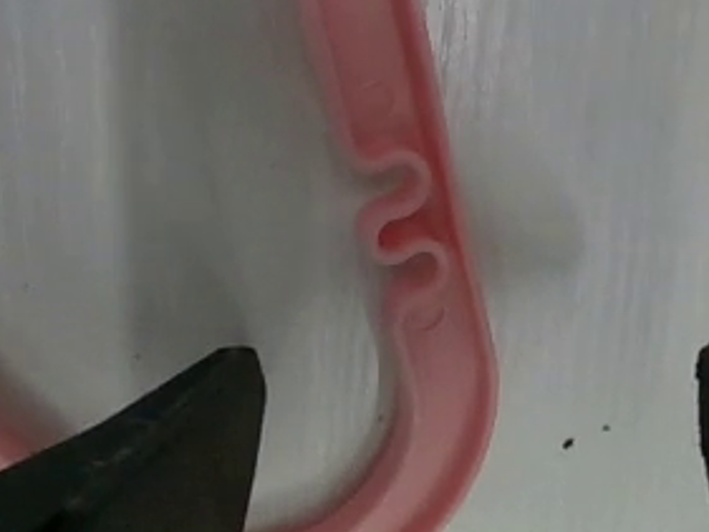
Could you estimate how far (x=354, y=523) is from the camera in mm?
171

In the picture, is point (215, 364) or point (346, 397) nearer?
point (215, 364)

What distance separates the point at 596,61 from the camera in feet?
0.496

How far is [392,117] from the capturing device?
146 millimetres

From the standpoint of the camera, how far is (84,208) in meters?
0.139

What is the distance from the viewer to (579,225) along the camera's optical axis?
162 mm

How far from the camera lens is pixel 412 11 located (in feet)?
0.455

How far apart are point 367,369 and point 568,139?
0.162ft

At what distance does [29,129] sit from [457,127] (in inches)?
2.37

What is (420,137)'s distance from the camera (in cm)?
14.8

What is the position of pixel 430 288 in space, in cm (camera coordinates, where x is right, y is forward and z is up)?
(1.2, 15.7, -0.4)

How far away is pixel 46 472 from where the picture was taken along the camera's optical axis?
0.329 ft

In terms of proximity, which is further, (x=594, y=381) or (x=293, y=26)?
(x=594, y=381)

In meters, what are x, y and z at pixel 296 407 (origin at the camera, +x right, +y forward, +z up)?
(-0.009, 0.160, -0.023)

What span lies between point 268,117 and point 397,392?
0.052 metres

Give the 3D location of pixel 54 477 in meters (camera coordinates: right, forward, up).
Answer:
(-0.028, 0.098, -0.020)

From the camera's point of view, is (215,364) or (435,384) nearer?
(215,364)

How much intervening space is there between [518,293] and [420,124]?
0.116 feet

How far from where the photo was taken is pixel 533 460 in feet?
0.585

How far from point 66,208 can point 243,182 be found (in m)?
0.024
